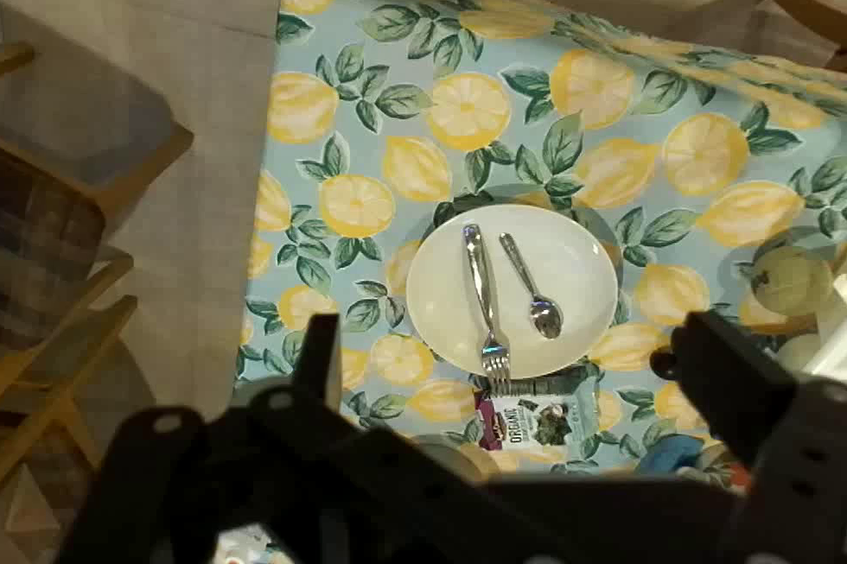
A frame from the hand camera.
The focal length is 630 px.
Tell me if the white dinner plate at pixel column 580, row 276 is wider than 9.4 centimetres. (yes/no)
yes
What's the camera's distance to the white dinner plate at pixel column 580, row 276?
66.6 centimetres
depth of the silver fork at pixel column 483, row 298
68.8 centimetres
